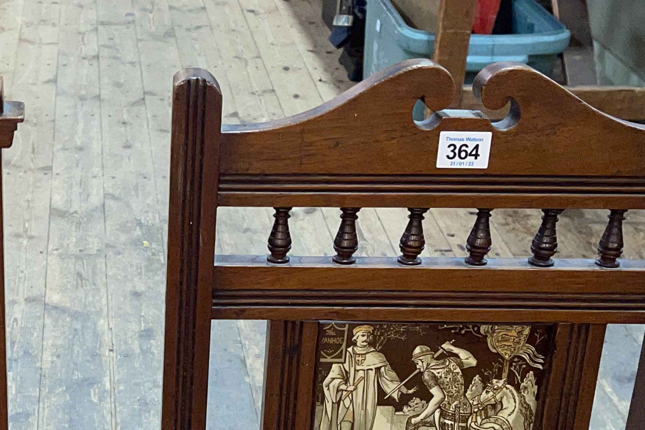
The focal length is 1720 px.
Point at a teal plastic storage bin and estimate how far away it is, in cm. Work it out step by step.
Pixel: (481, 46)
Edge pixels: (367, 33), (567, 39)
Size in the image = sqrt((567 - 367)^2 + (39 - 33)^2) = 200 px
Real size ≈ 38.9 cm
Distance from the camera = focal length * real size / size in the image = 1720 * 38.9 / 200 = 334.5 cm
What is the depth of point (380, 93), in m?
1.132
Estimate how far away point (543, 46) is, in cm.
324.9
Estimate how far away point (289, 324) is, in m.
1.216
